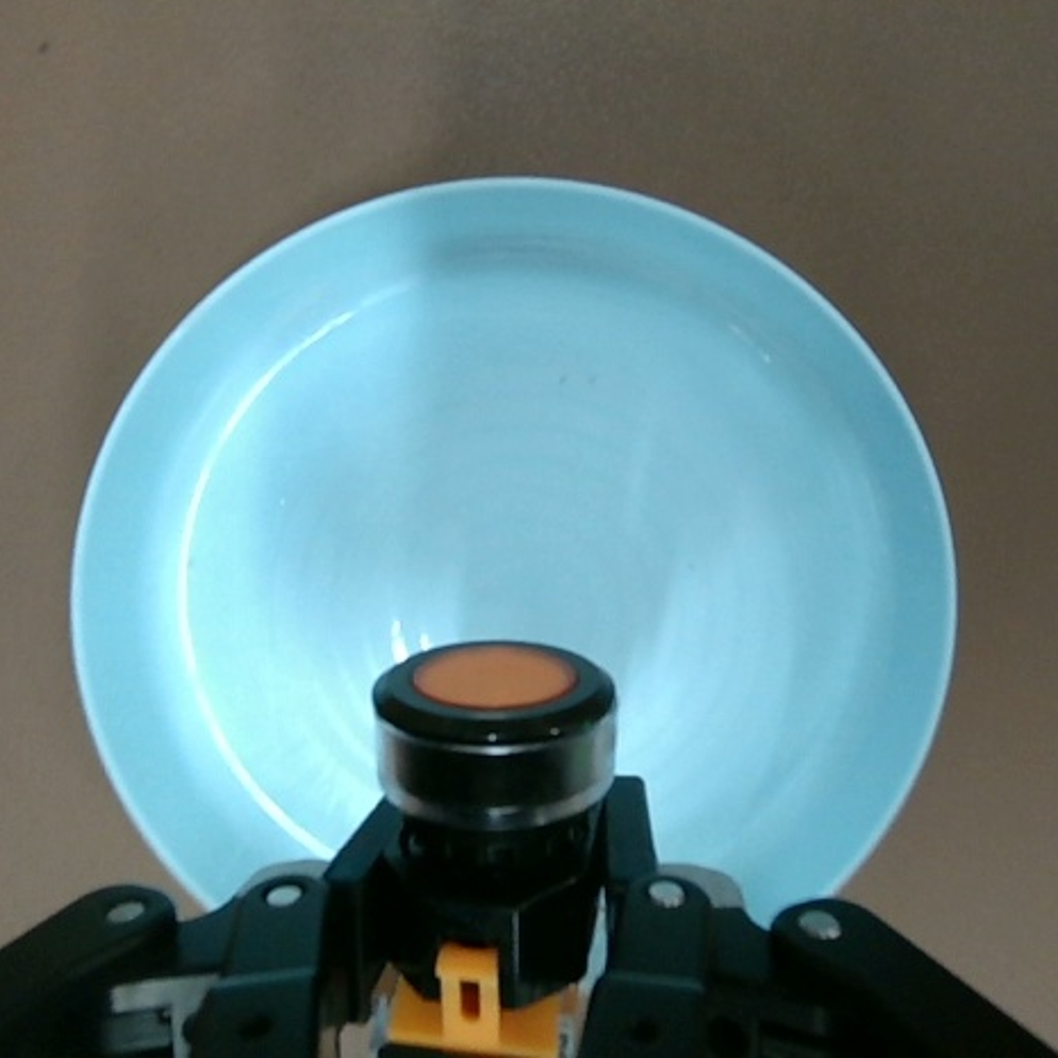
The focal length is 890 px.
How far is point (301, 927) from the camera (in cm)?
10.8
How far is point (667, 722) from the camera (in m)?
0.20
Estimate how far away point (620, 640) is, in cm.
19.8
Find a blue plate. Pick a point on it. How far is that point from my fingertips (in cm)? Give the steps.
Where the fingertips would meet: at (511, 855), depth ≈ 16.4 cm
Blue plate: at (497, 408), depth ≈ 18.6 cm
Forward = object depth - fingertip depth = 18.6 - 16.4 = 2.2 cm
Right of the fingertips ≈ -0.4 cm
Down from the fingertips ≈ -8.6 cm
Total distance = sqrt(forward^2 + right^2 + down^2) = sqrt(2.2^2 + (-0.4)^2 + (-8.6)^2) = 8.9 cm
